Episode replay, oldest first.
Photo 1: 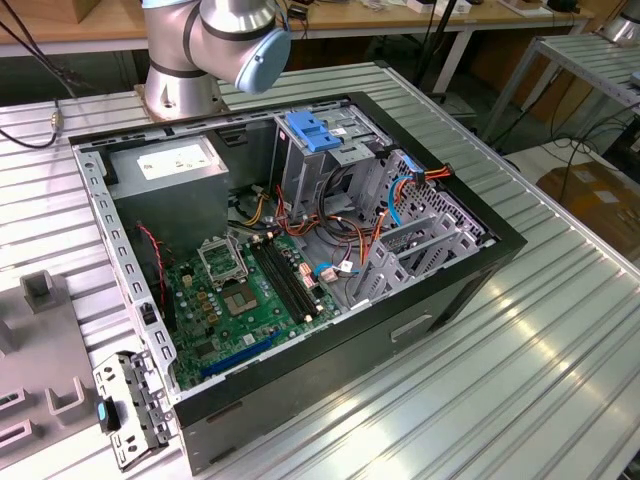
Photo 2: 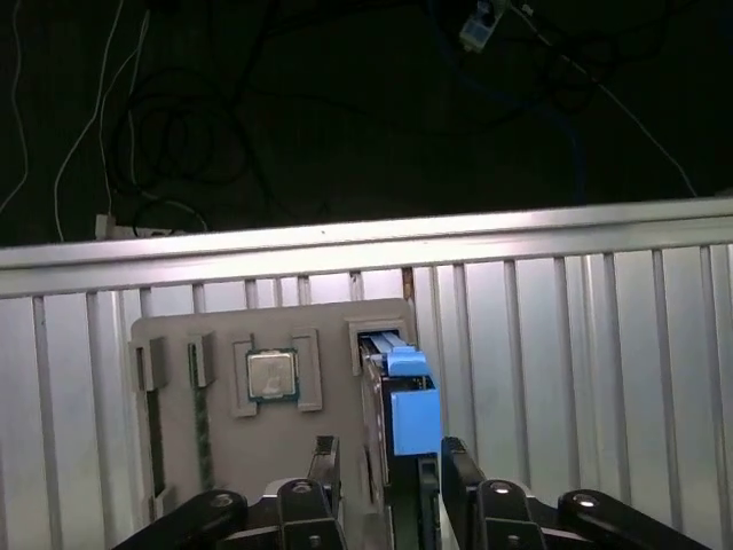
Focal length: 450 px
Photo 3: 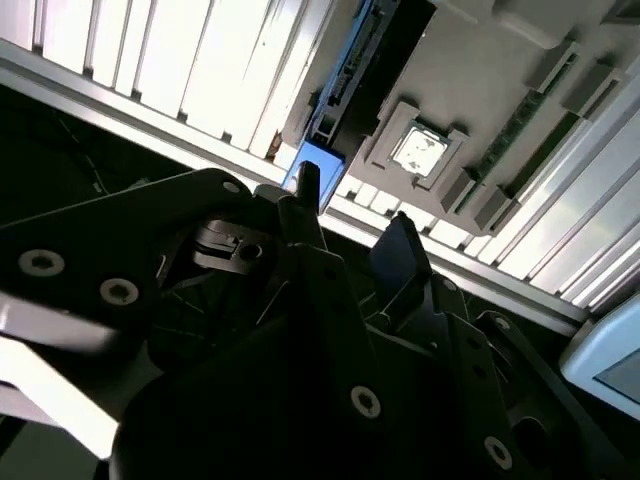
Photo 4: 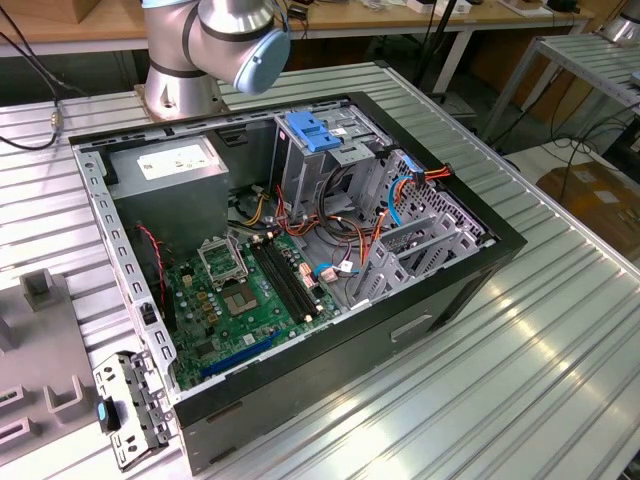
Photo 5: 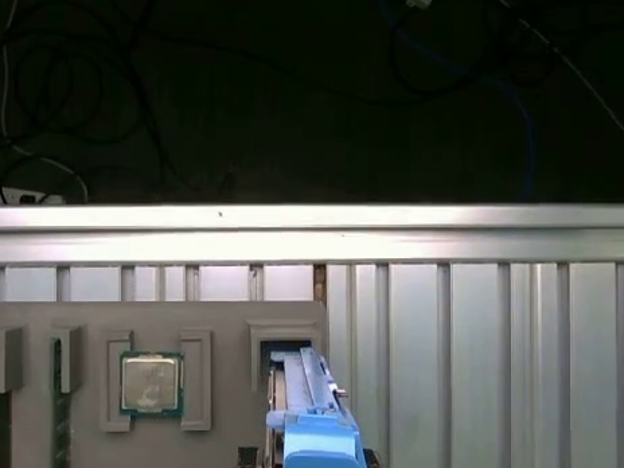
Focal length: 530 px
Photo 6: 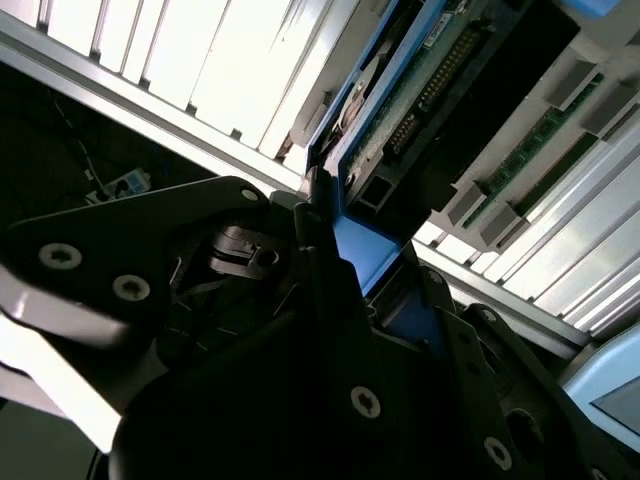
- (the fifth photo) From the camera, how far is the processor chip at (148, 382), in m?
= 0.311
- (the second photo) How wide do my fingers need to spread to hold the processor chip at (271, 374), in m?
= 0.036
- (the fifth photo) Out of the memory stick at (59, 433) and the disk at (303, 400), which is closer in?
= disk
